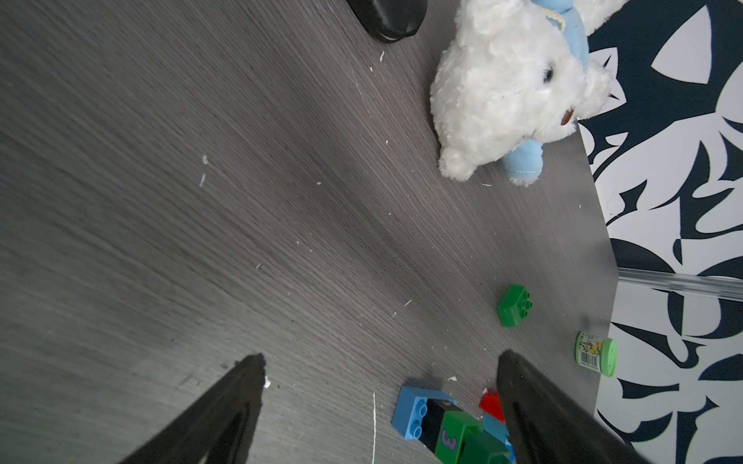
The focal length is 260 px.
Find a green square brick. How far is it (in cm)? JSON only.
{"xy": [483, 450], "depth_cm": 18.8}
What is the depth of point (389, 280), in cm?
22.7
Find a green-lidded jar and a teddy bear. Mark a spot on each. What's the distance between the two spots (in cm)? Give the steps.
Green-lidded jar: at (594, 348), depth ~ 50.8 cm
Teddy bear: at (519, 81), depth ~ 18.4 cm
Difference in the image plane ~ 45.9 cm
Depth difference = 50.8 - 18.4 = 32.4 cm
Distance = sqrt(difference in the image plane**2 + depth difference**2) = sqrt(45.9**2 + 32.4**2) = 56.2 cm
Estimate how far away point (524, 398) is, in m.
0.074
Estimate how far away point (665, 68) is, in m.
0.436
